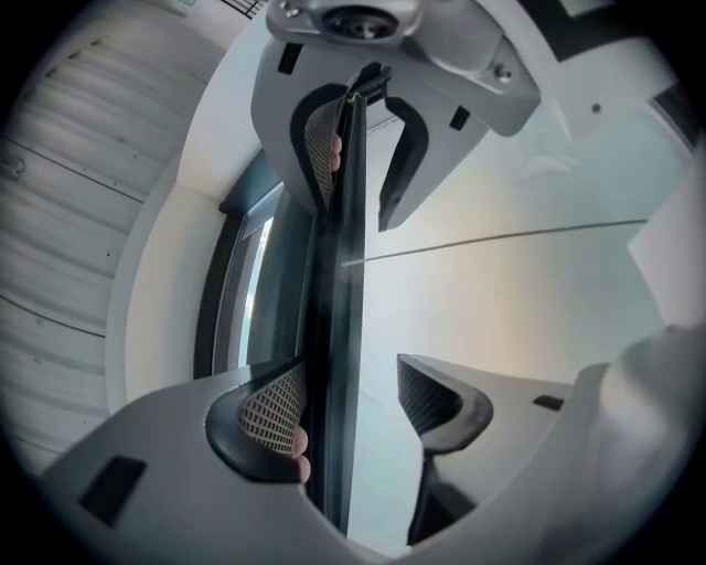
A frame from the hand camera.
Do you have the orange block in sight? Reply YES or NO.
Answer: NO
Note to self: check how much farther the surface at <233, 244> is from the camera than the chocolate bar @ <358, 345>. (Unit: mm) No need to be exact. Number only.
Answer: not in the image
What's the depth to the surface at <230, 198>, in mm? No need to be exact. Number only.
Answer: 581
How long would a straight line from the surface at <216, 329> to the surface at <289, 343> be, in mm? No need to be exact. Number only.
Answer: 684
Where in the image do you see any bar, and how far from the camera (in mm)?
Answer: <330, 331>, 108 mm
